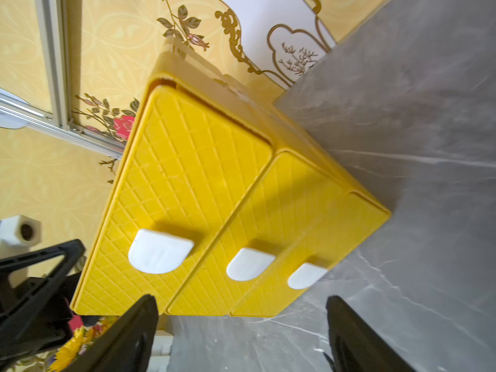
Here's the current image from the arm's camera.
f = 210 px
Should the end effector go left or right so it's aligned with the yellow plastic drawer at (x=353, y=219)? right
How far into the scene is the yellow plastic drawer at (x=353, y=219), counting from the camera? 6.9 inches
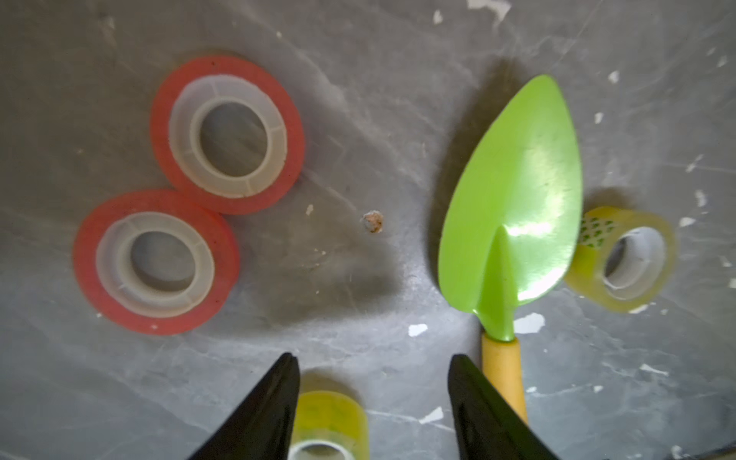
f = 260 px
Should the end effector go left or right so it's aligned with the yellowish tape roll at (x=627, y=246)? right
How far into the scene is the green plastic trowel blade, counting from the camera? 5.0 inches
